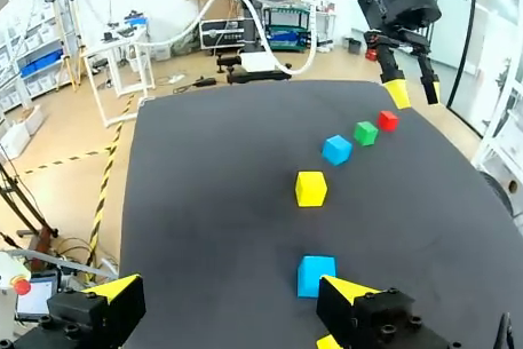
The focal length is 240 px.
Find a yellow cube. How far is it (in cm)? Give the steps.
Location: (309, 182)
Endpoints: (311, 172), (311, 206)
Size in pixels = 206 - 172 = 34 px
Physical size ≈ 4.1 cm
Depth = focal length · physical size / size in pixels = 240 · 4.1 / 34 = 28.9 cm
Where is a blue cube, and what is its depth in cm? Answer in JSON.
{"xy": [338, 150], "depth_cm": 32.3}
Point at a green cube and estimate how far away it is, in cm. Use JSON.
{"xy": [365, 133], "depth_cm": 36.0}
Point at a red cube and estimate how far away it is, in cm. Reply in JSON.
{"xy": [388, 121], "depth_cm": 39.5}
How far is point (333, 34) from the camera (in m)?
3.680
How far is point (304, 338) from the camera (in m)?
0.184
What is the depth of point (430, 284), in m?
0.202
